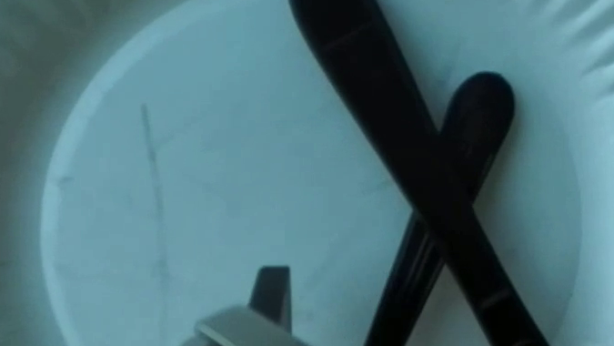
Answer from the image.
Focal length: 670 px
Q1. what is distance of the black plastic spoon seen at (402,312) to the camera
A1. 16.7 centimeters

Q2. Let me know the depth of the black plastic knife seen at (447,207).
A2. 15.9 centimeters

Q3. What's the distance to the round white paper plate seen at (234,157) from the camera position?
A3. 16.6 centimeters

Q4. Give me the depth of the surface at (515,344).
A4. 16.3 centimeters

